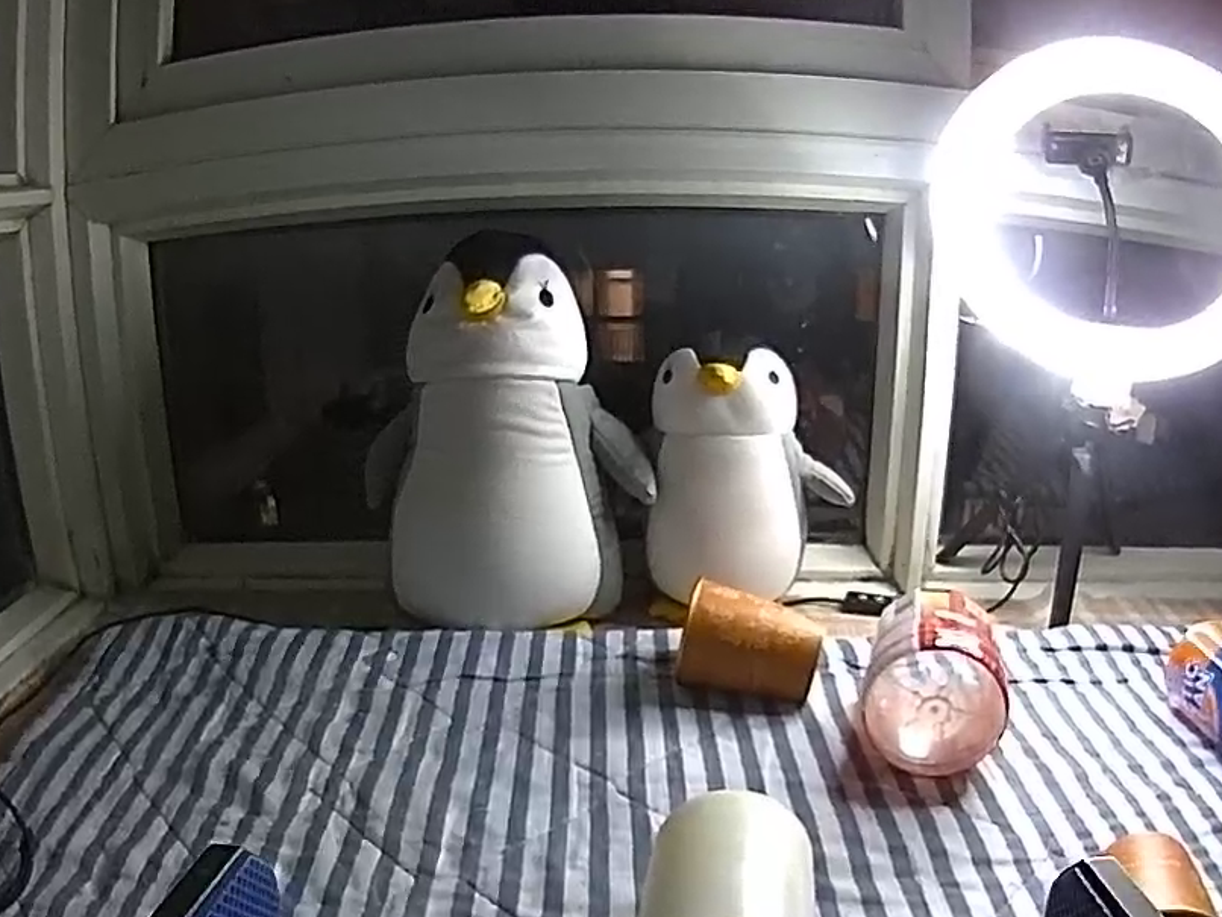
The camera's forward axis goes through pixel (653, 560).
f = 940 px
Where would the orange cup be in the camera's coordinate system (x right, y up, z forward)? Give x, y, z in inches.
(1.9, -1.6, 22.4)

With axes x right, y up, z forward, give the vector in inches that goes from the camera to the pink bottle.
(5.8, -2.8, 19.7)

